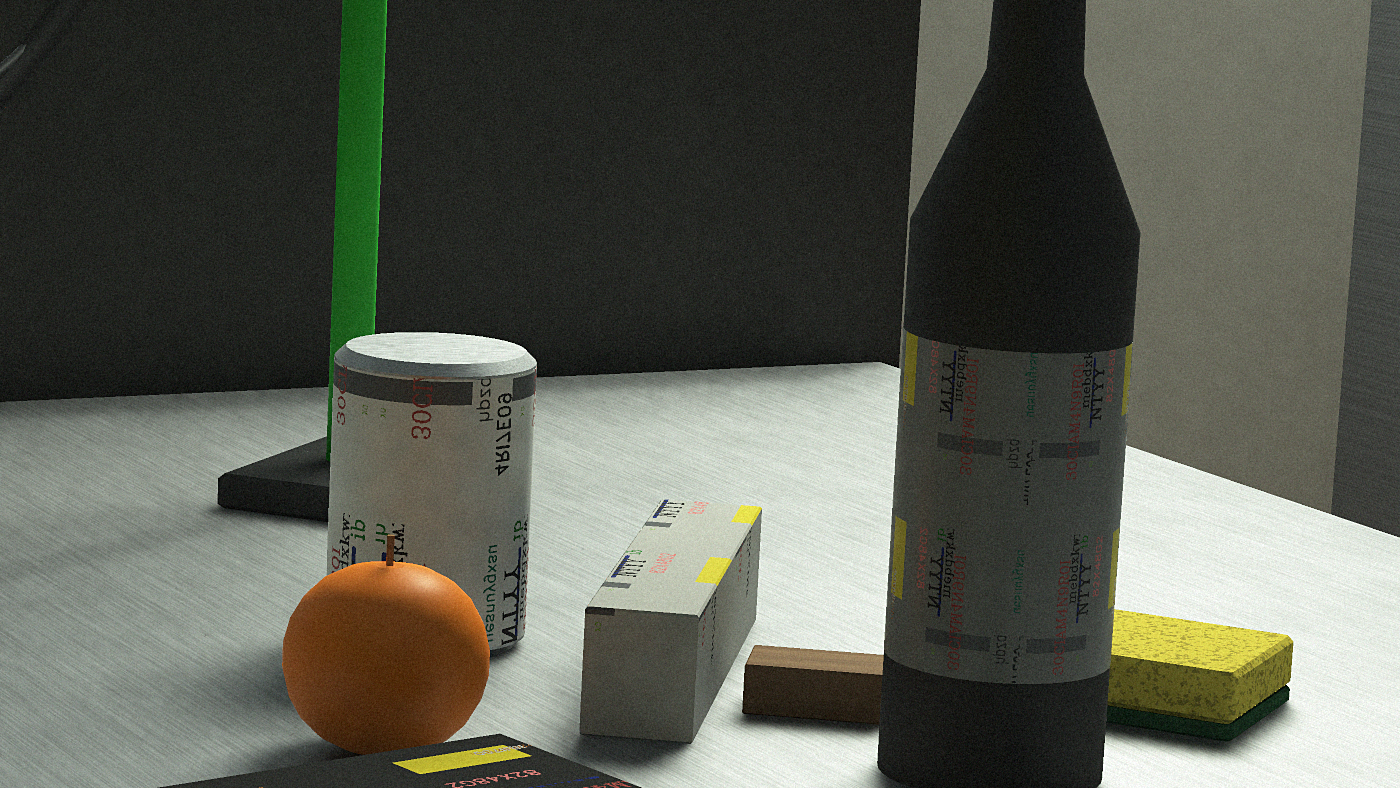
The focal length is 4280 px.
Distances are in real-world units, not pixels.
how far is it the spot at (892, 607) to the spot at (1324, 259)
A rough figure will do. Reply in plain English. The 3D distance between the spot at (892, 607) and the spot at (1324, 259) comes to 3.5 meters.
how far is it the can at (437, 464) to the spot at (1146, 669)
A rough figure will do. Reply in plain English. The 3D distance between the can at (437, 464) and the spot at (1146, 669) comes to 0.3 meters.
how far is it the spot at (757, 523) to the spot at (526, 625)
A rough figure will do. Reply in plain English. The 3D distance between the spot at (757, 523) and the spot at (526, 625) comes to 0.1 meters.
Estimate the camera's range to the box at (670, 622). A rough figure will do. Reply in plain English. From the lens, the box at (670, 622) is about 1.5 meters away.
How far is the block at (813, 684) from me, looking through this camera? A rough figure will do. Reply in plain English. The block at (813, 684) has a depth from the camera of 1.5 meters.
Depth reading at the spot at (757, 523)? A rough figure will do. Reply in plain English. By my estimate, the spot at (757, 523) is 1.6 meters from the camera.
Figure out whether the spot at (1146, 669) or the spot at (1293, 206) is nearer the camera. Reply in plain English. In the depth comparison of the spot at (1293, 206) and the spot at (1146, 669), the closer one is the spot at (1146, 669).
